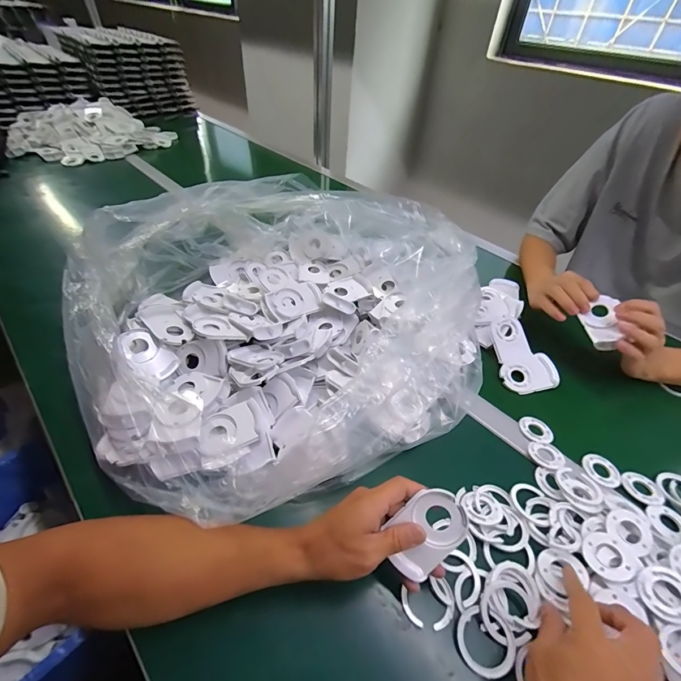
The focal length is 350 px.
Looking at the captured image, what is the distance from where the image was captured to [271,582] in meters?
0.32

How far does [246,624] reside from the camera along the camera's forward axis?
321 millimetres

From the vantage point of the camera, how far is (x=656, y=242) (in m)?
0.66

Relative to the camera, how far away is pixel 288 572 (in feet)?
1.05

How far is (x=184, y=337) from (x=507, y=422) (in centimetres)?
48.6

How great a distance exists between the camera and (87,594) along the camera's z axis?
0.949 ft

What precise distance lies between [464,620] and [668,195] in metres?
0.74

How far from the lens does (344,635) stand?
326 mm

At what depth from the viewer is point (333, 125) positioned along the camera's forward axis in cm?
125.3

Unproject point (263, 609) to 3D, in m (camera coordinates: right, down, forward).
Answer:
(-0.072, 0.253, 0.331)

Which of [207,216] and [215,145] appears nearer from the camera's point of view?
[207,216]

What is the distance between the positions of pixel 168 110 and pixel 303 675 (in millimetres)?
2047

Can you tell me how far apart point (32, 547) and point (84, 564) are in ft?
0.14

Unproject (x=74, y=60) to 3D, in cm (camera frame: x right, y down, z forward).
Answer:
(-108.9, -114.7, 143.7)

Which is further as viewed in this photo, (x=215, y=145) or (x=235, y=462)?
(x=215, y=145)

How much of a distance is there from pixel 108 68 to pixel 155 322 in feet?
5.26

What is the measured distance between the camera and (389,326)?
0.47 metres

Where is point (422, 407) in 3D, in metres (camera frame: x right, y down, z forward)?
(0.096, 0.078, 0.408)

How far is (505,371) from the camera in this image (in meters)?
0.56

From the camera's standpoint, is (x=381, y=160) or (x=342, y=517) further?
(x=381, y=160)

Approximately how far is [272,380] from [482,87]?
1.82 m

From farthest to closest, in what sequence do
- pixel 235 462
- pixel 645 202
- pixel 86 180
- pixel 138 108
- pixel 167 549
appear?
1. pixel 138 108
2. pixel 86 180
3. pixel 645 202
4. pixel 235 462
5. pixel 167 549

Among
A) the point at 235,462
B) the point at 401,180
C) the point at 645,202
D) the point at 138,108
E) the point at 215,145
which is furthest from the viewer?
the point at 401,180
